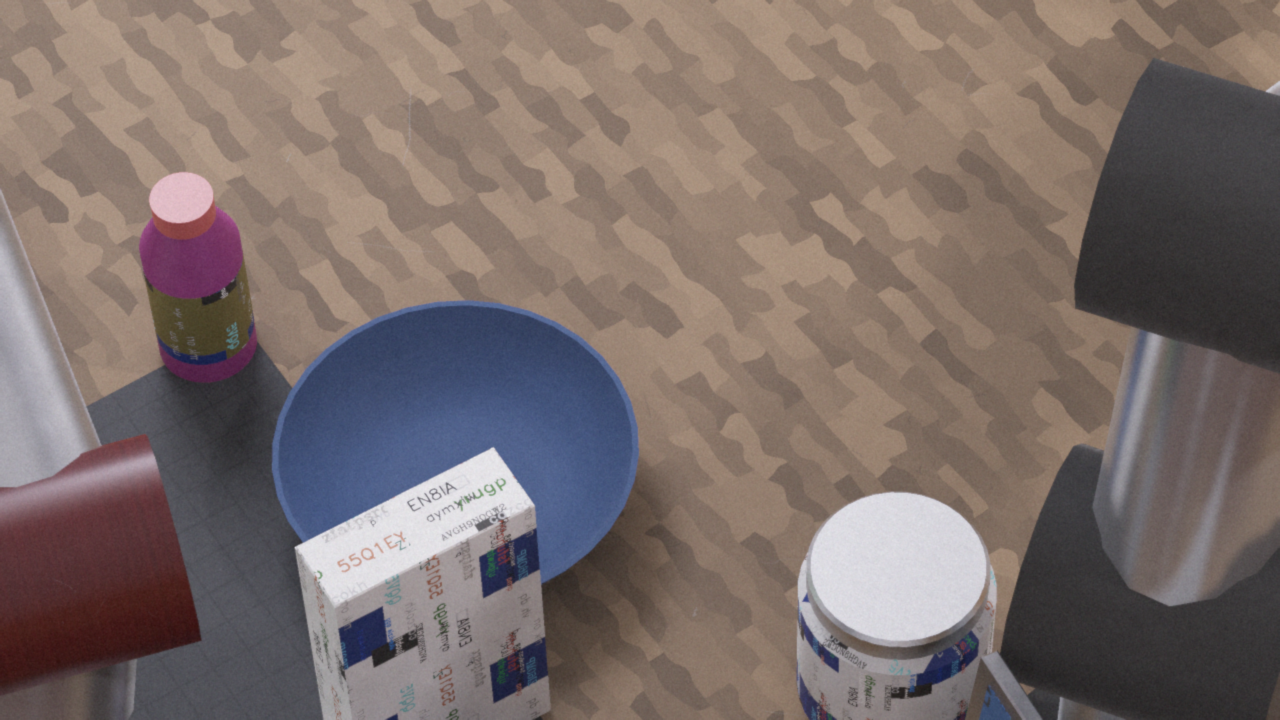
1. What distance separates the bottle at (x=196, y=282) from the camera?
6.5 ft
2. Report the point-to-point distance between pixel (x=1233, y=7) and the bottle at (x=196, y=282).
1.9 ft
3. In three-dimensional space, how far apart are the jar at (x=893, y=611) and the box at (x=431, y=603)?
0.7 ft
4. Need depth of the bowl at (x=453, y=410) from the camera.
6.6 ft
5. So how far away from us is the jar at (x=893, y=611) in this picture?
6.0 ft
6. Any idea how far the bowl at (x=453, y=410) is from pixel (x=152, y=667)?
0.6 ft
